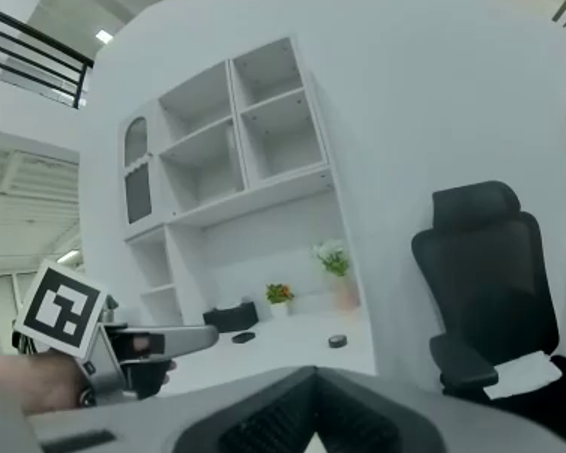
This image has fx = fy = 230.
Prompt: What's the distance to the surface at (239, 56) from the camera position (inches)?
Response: 34.9

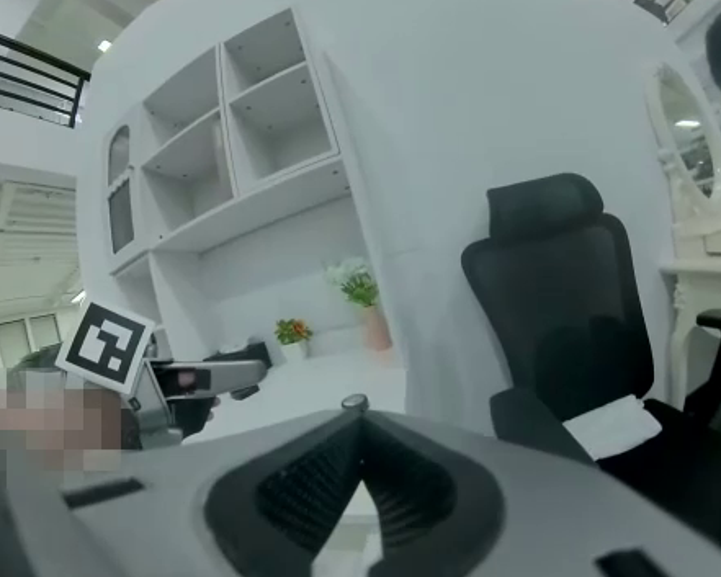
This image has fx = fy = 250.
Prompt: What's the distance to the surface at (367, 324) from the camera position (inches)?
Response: 27.4

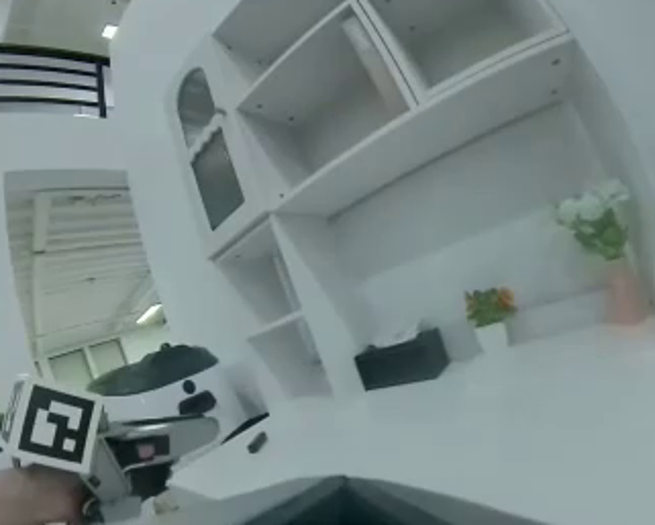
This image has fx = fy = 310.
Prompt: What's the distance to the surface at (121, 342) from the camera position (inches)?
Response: 171.8

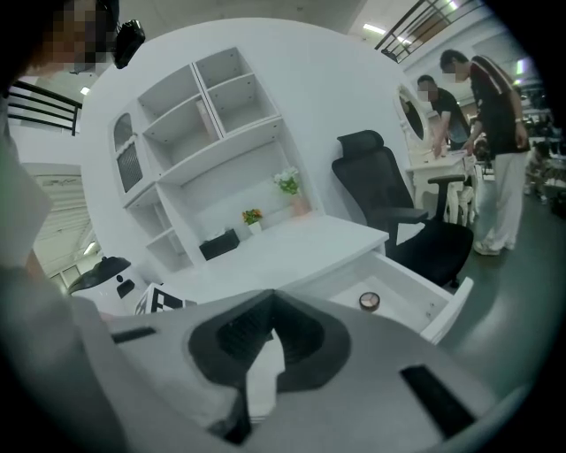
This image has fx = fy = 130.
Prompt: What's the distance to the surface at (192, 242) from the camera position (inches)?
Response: 26.5

